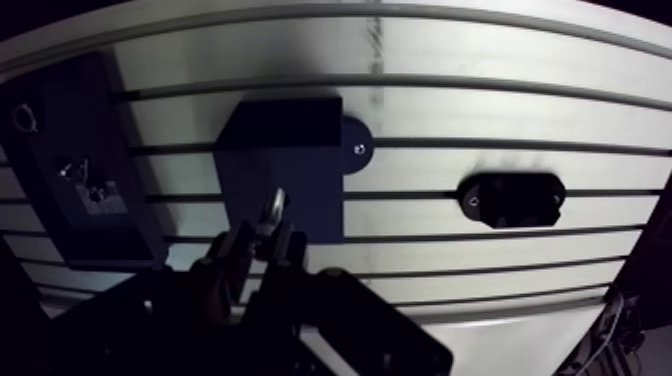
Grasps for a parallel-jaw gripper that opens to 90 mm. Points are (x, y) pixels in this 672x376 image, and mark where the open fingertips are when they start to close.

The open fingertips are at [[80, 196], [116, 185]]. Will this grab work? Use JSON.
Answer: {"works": true}

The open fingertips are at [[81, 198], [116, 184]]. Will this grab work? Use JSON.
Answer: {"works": true}

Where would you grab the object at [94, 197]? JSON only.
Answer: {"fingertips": [[79, 189], [115, 187]]}

